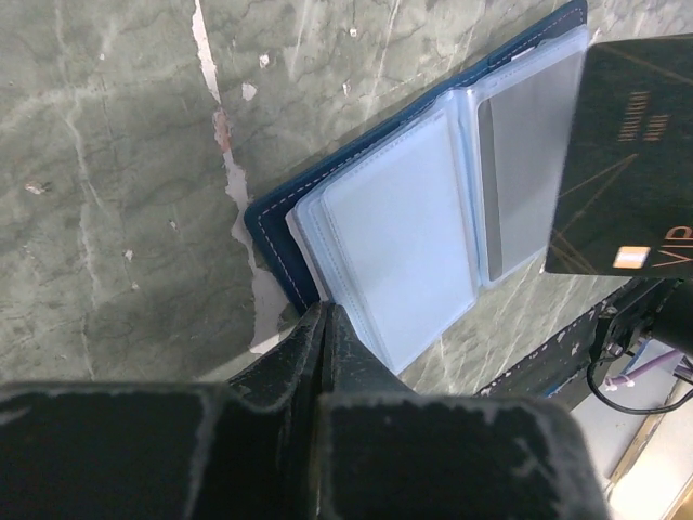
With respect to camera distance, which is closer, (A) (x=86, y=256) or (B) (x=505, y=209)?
(A) (x=86, y=256)

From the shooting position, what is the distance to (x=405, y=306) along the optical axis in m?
0.163

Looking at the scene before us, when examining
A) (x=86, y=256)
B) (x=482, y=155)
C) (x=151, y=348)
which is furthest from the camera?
(x=482, y=155)

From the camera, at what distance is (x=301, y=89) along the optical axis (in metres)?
0.118

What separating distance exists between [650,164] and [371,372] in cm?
10.1

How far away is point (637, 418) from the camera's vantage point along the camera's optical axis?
0.652 metres

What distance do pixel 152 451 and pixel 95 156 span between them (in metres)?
0.086

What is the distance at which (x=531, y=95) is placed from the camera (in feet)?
0.509

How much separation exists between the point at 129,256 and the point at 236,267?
3.0 centimetres

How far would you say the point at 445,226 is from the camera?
6.27 inches

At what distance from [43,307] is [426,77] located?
13.0 cm

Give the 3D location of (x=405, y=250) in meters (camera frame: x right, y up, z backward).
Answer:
(0.021, 0.004, -0.151)

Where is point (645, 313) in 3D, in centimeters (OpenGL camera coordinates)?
(26.7, -4.5, -37.3)

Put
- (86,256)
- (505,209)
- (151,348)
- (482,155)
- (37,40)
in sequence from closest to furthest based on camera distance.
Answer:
(37,40)
(86,256)
(151,348)
(482,155)
(505,209)

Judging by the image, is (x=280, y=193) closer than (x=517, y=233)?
Yes

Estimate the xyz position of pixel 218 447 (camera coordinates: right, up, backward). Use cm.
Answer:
(-1.0, -1.5, -3.5)

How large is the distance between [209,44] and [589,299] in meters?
0.312

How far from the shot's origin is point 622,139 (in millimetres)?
116

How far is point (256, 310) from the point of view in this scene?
5.49 inches

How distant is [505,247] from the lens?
188 millimetres

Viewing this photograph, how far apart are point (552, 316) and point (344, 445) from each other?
0.951 feet

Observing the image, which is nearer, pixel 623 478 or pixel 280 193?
pixel 280 193

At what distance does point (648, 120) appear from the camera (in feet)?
0.362
